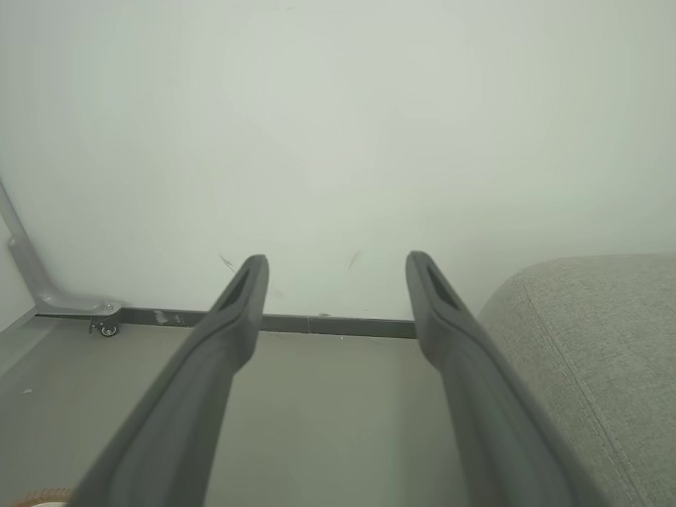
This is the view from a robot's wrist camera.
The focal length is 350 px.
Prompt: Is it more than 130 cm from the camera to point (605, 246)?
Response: Nope

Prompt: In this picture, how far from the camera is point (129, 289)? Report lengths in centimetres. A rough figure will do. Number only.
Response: 80

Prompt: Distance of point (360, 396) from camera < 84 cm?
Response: Yep

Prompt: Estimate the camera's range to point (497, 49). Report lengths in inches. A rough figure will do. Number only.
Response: 20

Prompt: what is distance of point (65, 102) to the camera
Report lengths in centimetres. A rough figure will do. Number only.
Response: 62

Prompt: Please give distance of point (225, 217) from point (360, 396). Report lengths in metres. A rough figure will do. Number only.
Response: 0.43

